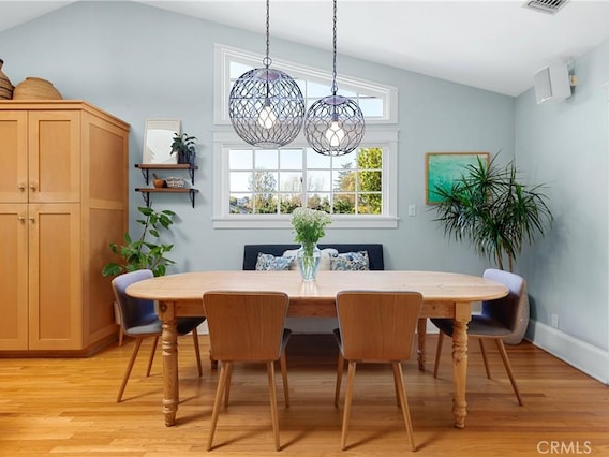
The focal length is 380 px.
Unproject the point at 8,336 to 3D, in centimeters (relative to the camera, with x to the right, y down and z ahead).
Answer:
(-242, 88, 309)

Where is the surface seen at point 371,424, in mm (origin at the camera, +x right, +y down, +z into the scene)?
(370, 1081, 2089)

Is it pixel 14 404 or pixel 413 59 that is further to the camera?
pixel 413 59

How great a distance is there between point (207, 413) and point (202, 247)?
2012 mm

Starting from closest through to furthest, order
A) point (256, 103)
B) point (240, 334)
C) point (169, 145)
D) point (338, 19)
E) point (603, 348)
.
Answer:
point (240, 334), point (256, 103), point (603, 348), point (338, 19), point (169, 145)

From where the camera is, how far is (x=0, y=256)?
3.09 meters

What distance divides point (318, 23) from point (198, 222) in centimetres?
224

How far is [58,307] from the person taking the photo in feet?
10.2

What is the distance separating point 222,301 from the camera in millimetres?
1799

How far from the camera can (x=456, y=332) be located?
2.06m

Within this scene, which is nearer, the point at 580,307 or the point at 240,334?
the point at 240,334

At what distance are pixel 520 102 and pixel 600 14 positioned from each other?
1.42m

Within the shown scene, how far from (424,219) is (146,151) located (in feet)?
9.67

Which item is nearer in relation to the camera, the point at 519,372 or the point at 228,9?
the point at 519,372

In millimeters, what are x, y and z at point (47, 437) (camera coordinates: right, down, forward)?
(-1358, 1103, 2004)

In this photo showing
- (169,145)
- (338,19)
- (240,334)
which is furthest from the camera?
(169,145)

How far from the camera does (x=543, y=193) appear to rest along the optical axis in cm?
341

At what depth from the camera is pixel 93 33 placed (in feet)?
12.8

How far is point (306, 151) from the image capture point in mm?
4043

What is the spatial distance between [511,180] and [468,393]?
1.90m

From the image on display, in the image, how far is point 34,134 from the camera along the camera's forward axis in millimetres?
3092

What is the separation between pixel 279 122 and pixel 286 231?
1.84 meters

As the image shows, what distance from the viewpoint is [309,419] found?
2.14m
